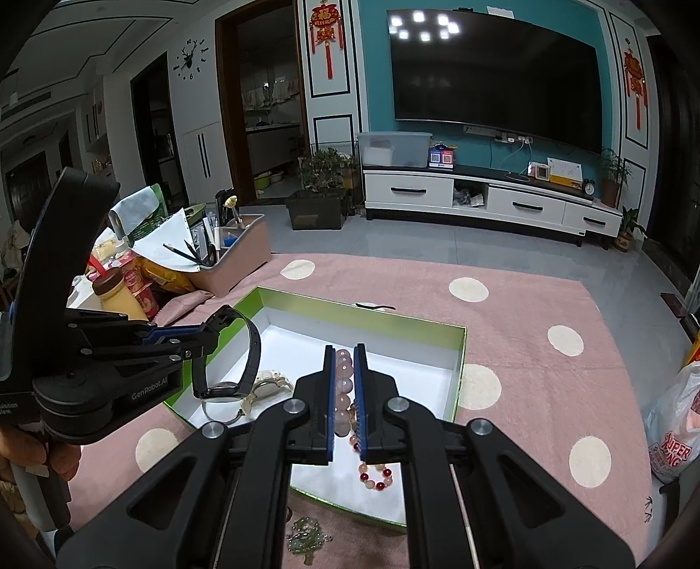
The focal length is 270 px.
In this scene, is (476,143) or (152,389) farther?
(476,143)

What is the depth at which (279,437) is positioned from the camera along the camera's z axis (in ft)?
0.198

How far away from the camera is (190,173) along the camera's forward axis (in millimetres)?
2476

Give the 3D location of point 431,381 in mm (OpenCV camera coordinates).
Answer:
(100, 113, 290)

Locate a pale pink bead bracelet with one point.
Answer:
(343, 385)

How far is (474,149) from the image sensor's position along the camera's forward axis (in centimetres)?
162.0

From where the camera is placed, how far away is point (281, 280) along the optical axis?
1.635 ft

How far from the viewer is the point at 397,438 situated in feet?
0.208

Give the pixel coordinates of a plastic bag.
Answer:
(676,429)

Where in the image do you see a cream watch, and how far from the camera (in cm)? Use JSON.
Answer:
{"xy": [271, 381], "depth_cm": 27.0}

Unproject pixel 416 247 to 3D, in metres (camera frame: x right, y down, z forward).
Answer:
(0.404, -0.210, 1.507)

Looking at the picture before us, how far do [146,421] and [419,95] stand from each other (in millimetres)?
2080

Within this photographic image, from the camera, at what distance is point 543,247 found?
1.434 m

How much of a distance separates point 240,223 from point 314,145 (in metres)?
1.760

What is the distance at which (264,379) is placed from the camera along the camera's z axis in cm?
26.6

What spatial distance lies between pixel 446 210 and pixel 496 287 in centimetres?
138.8

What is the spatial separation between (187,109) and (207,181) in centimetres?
89.5

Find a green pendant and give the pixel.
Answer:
(306,538)

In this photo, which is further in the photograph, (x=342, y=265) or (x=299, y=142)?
(x=299, y=142)

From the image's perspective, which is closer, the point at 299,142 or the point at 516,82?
the point at 516,82

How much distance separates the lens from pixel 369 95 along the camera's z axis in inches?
64.23
